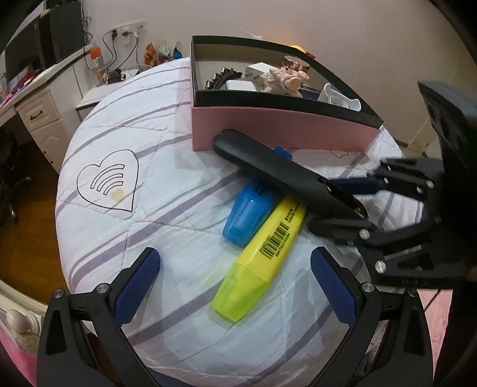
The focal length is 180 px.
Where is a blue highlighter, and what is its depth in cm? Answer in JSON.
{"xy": [257, 199], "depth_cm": 12.9}
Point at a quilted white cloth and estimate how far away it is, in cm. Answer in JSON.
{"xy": [134, 187], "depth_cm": 13.2}
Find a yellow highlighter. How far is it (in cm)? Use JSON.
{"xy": [255, 268], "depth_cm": 10.1}
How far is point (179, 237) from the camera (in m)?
0.118
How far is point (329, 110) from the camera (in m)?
0.149
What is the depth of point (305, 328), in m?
0.094
